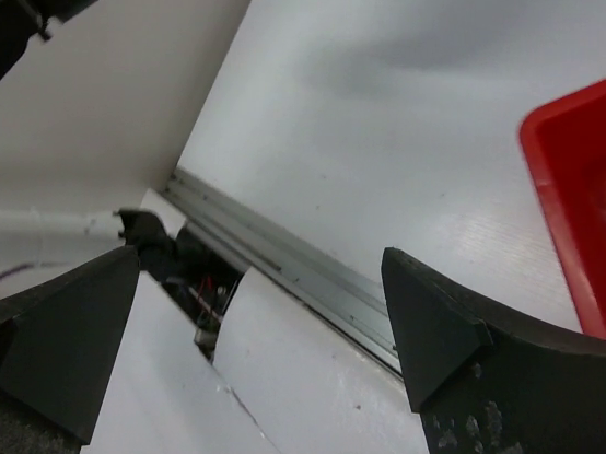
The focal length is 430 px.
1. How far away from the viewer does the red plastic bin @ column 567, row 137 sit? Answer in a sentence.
The estimated depth of the red plastic bin from the camera is 0.295 metres.
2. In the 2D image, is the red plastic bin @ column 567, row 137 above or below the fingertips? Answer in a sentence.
In the 2D image, the red plastic bin @ column 567, row 137 is above the fingertips.
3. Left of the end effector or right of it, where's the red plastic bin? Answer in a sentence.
In the photo, the red plastic bin is found to the right of the gripper.
